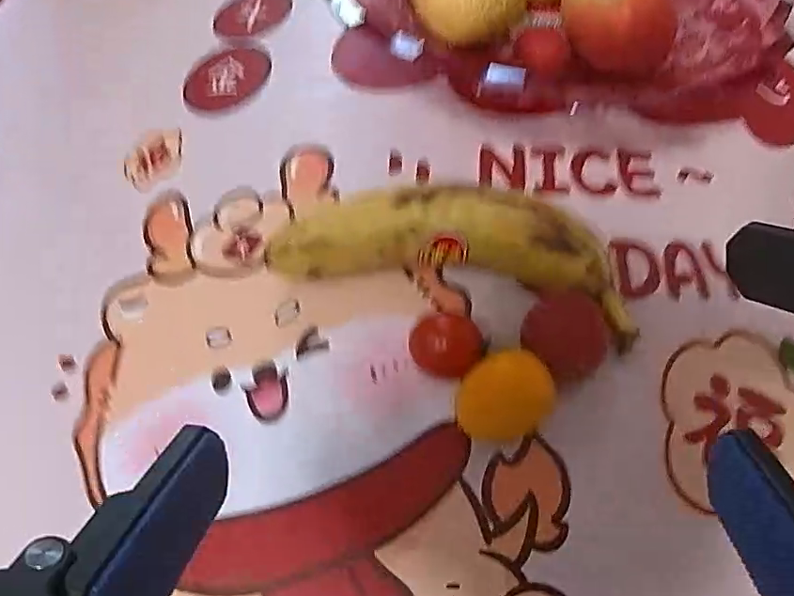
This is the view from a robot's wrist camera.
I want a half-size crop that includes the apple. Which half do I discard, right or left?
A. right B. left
B
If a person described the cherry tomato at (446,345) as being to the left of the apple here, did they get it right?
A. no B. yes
B
